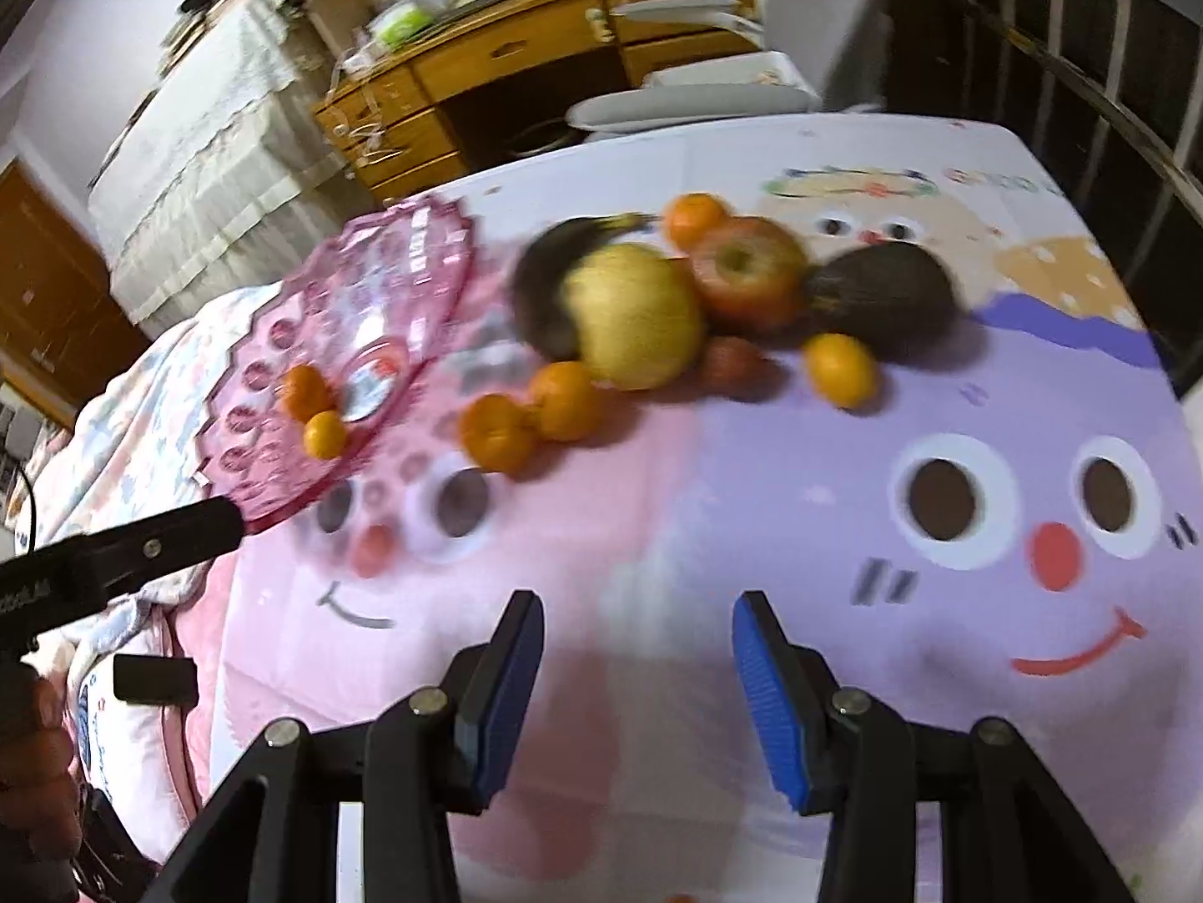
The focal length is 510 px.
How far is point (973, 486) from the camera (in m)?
0.20
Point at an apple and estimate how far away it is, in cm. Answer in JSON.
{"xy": [749, 266], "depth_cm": 22.9}
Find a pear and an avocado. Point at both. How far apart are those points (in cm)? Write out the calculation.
Pear: at (637, 315), depth ≈ 22.3 cm
Avocado: at (888, 296), depth ≈ 20.4 cm
Gap across the image ≈ 11.5 cm
Depth gap = 22.3 - 20.4 = 1.9 cm
Distance = √(gap across the image² + depth gap²) = √(11.5² + 1.9²) = 11.7 cm
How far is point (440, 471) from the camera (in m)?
0.29
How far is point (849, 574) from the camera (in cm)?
20.5
